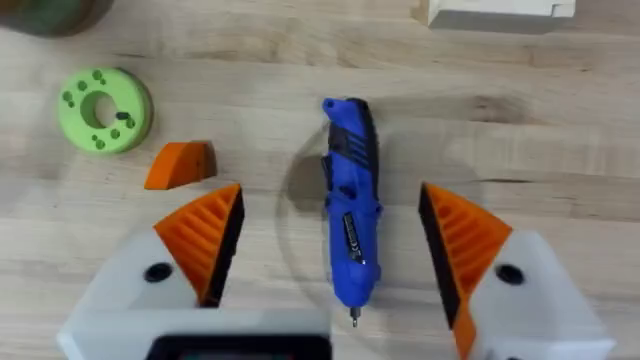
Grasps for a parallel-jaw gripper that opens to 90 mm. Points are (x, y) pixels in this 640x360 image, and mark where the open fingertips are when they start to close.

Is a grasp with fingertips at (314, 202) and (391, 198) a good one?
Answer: Yes

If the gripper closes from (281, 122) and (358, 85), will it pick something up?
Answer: No

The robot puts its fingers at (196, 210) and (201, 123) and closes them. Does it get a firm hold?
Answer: No

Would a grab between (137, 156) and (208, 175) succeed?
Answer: Yes

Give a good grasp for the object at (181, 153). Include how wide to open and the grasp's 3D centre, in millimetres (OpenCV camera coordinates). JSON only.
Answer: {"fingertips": [[173, 132], [173, 202]], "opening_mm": 64, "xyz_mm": [-135, -6, 328]}

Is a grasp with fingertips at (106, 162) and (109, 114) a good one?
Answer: Yes

